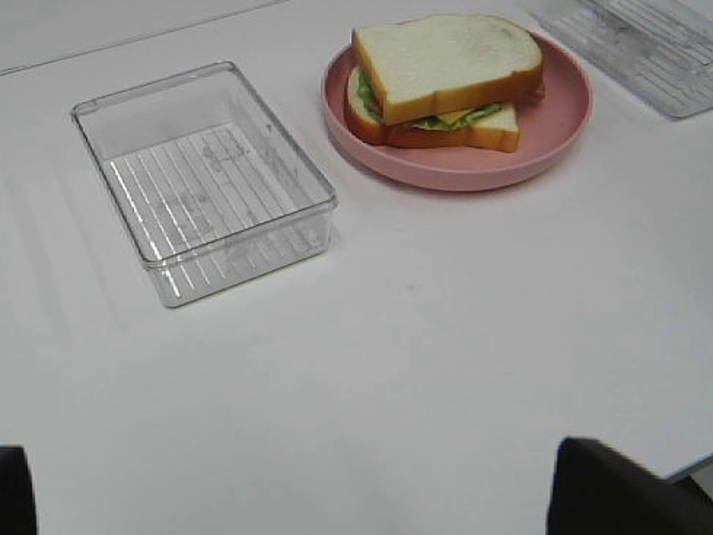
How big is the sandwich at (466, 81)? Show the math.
Actual size ≈ 14.9 cm
Endpoints: (350, 77), (541, 84)
Size in pixels = √((541 − 350)² + (84 − 77)²) = 191 px
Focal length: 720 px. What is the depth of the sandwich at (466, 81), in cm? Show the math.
Distance from the camera = focal length × actual size / size in pixels = 720 × 14.9 / 191 = 56.2 cm
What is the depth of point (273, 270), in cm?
49.0
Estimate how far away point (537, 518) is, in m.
0.37
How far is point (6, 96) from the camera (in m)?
0.64
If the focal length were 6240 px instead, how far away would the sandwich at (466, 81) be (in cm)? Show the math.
Distance from the camera = focal length × actual size / size in pixels = 6240 × 14.9 / 191 = 486.8 cm
